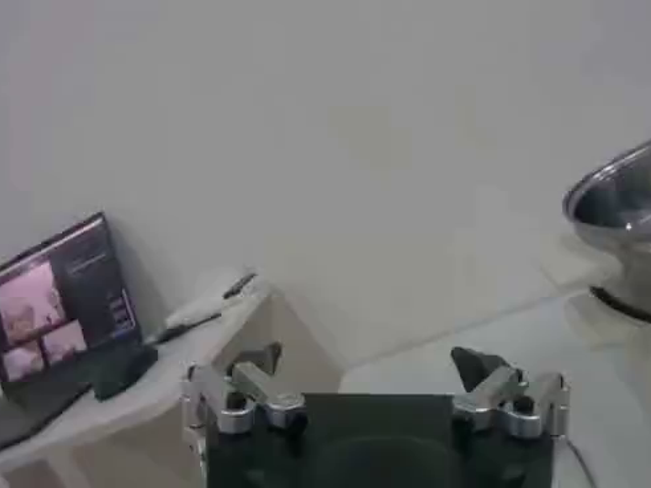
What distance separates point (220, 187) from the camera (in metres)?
0.780

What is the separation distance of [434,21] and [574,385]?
51.5 centimetres

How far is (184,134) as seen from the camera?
77.6 centimetres

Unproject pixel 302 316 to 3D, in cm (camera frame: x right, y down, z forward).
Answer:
(-4.0, 13.1, 79.5)

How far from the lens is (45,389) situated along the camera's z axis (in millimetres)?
800

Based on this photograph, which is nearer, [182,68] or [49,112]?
[182,68]

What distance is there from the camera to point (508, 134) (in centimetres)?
62.6

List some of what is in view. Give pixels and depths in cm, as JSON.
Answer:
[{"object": "laptop", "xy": [51, 312], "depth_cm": 90.7}]

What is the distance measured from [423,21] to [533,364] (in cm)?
49.7

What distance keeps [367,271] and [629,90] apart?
17.94 inches

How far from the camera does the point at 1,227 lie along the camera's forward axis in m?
0.940

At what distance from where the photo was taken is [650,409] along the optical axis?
14.70 inches

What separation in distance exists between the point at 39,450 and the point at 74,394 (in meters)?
0.128

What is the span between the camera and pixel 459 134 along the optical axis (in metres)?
0.645

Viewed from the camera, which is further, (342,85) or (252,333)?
(252,333)

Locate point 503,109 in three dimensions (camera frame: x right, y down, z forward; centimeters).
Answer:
(25.7, -19.4, 61.9)

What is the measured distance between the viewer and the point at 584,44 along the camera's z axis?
1.868ft

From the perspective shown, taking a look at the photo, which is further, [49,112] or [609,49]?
[49,112]
